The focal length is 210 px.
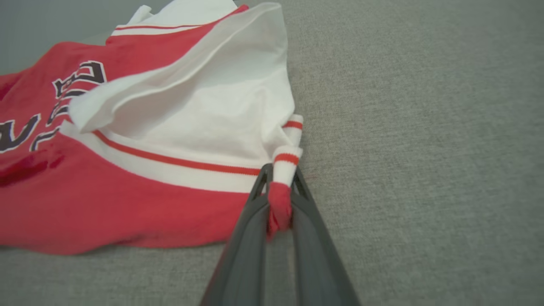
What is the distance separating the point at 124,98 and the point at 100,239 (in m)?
0.079

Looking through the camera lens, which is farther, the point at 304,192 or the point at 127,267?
the point at 127,267

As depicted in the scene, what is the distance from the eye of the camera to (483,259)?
0.086m

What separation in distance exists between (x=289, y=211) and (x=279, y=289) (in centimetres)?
4.1

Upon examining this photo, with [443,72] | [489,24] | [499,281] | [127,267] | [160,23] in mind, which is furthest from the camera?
[160,23]

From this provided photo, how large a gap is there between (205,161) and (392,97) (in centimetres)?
12.4

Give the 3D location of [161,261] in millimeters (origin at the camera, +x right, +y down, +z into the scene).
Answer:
(-54, 55, 103)

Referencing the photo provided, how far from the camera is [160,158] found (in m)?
0.121

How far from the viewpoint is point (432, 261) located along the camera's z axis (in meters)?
0.089

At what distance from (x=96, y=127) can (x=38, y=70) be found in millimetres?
157

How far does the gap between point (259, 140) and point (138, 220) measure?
0.076 metres

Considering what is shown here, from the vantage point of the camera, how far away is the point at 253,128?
0.114 m

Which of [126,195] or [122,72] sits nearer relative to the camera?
[126,195]

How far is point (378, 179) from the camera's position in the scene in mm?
109

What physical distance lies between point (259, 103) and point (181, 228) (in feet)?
0.255

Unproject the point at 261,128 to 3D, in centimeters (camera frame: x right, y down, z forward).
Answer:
(-0.5, -1.2, 11.3)

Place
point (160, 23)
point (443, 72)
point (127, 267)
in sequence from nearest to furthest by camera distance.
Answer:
1. point (127, 267)
2. point (443, 72)
3. point (160, 23)

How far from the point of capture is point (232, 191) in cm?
10.8

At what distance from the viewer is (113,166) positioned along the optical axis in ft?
0.401

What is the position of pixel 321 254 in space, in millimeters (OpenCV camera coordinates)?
(14, 29, 59)

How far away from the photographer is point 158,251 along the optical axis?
0.106 metres

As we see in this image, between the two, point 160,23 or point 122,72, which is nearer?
point 122,72

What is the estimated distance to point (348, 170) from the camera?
0.373 feet
